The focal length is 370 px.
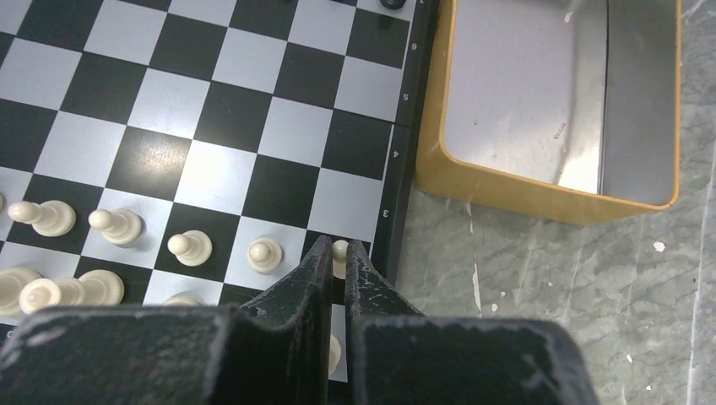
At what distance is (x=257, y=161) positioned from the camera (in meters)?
0.177

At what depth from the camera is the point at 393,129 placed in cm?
19.1

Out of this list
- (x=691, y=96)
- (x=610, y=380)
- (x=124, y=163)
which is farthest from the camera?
(x=691, y=96)

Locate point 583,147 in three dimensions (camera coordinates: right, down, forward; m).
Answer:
(0.136, -0.035, 0.217)

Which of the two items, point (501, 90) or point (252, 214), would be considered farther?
point (501, 90)

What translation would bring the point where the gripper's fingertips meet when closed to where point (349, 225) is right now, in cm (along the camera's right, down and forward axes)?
(0.2, -0.7, 2.8)

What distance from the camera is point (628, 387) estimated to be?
194 millimetres

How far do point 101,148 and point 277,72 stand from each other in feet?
0.298

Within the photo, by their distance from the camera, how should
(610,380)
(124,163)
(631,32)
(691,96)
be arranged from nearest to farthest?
(124,163) → (610,380) → (631,32) → (691,96)

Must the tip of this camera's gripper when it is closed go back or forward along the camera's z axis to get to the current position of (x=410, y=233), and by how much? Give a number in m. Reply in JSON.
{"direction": "forward", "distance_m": 0.048}

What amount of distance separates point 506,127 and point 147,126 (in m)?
0.193

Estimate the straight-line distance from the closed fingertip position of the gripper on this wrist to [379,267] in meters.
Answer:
0.033

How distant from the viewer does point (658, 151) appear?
0.176 metres

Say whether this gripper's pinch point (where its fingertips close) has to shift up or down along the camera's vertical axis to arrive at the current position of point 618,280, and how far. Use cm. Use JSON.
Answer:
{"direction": "down", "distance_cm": 2.6}

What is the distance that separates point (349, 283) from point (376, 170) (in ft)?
0.312

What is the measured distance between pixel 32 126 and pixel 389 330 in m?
0.209

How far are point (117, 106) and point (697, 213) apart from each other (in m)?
0.332

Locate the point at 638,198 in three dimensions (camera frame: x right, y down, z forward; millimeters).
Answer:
(140, -3, 179)

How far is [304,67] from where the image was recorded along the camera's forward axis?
0.627 ft

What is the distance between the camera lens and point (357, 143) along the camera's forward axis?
0.612 ft

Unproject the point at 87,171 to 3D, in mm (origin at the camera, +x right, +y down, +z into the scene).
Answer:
(-124, -15, 166)

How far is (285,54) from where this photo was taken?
0.191 meters

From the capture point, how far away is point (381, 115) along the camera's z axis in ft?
0.628

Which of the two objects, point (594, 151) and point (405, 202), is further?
point (594, 151)

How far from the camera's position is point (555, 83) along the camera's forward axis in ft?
0.737

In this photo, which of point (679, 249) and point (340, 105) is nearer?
point (340, 105)

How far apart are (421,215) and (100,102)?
0.558 feet
